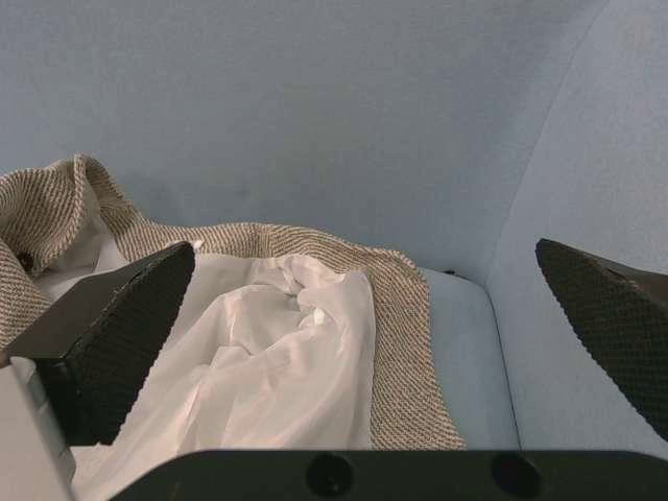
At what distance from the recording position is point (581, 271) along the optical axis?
0.311ft

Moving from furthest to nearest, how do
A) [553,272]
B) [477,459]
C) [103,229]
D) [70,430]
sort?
[103,229], [553,272], [70,430], [477,459]

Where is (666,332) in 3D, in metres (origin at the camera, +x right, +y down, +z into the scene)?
(0.061, 0.014, 0.073)

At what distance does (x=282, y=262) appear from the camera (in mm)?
386

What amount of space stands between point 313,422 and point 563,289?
0.188 m

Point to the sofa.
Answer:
(313, 103)

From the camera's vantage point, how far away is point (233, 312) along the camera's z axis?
32.4 centimetres

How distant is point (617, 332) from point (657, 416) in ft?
0.055

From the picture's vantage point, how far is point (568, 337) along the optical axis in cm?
30.7

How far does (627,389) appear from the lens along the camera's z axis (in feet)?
0.271

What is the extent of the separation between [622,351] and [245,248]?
1.104 feet

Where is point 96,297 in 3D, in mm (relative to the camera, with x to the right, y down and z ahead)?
(-45, 9, 79)

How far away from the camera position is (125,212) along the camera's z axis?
1.433 feet

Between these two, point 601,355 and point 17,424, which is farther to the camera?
point 601,355

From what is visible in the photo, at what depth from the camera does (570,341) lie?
12.00 inches

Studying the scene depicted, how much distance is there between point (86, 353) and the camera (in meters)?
0.067

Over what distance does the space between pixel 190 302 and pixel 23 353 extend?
0.291m

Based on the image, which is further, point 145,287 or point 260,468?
point 145,287
